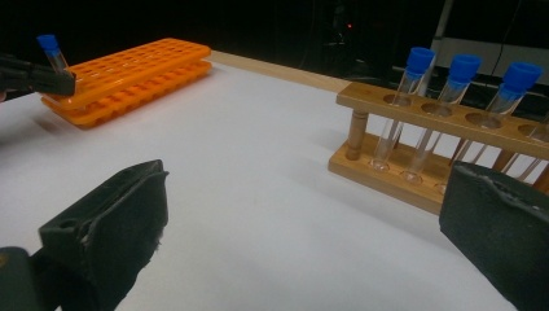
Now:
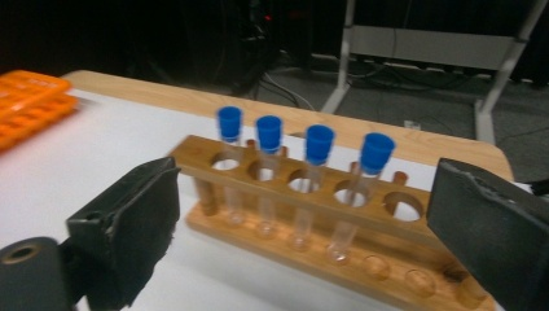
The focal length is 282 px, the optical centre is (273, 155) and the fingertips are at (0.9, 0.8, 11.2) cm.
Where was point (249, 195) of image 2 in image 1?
[400, 146]
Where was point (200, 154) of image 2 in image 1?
[370, 94]
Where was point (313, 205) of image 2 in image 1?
[499, 138]
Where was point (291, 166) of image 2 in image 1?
[464, 110]
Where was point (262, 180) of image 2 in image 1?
[440, 116]
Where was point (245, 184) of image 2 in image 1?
[424, 118]
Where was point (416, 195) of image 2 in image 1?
out of view
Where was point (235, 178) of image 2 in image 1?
[412, 112]
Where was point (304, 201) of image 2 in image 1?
[489, 134]
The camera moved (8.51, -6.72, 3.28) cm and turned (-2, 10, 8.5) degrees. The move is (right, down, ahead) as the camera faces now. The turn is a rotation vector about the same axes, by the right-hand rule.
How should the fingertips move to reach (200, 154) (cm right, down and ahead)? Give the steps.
Match in image 1: (370, 94)
Lens distortion: small
With the camera's turn undone = (370, 94) rotated by (2, -10, -8.5) degrees = (308, 77)
Disparity in x = 308 − 200 = 108 px
Pixels from centre = 308 − 273 = 35 px
Depth = (focal length × move right − pixels from centre × move ahead) / disparity = (282 × 8.51 − 35 × 3.28) / 108 = (2399.82 − 114.8) / 108 = 2285.02 / 108 = 21.2 cm
Right of the camera = (x − centre x) × depth / focal length = (200 − 273) × 21.2 / 282 = -5.5 cm
Down from the camera = (y − centre y) × depth / focal length = (154 − 155) × 21.2 / 282 = -0.1 cm
From the fingertips = (right, down, depth) − fingertips = (-5.5, -0.1, 21.2) − (0.9, 0.8, 11.2) = (-6.4, -0.9, 10.0) cm
Between the fingers? no
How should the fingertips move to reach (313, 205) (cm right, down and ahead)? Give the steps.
Match in image 1: (499, 138)
Lens distortion: small
With the camera's turn undone = (499, 138) rotated by (2, -10, -8.5) degrees = (423, 104)
Disparity in x = 423 − 313 = 110 px
Pixels from centre = 423 − 273 = 150 px
Depth = (focal length × move right − pixels from centre × move ahead) / disparity = (282 × 8.51 − 150 × 3.28) / 110 = (2399.82 − 492) / 110 = 1907.82 / 110 = 17.3 cm
Right of the camera = (x − centre x) × depth / focal length = (313 − 273) × 17.3 / 282 = 2.5 cm
Down from the camera = (y − centre y) × depth / focal length = (205 − 155) × 17.3 / 282 = 3.1 cm
From the fingertips = (right, down, depth) − fingertips = (2.5, 3.1, 17.3) − (0.9, 0.8, 11.2) = (1.6, 2.3, 6.1) cm
Between the fingers? no
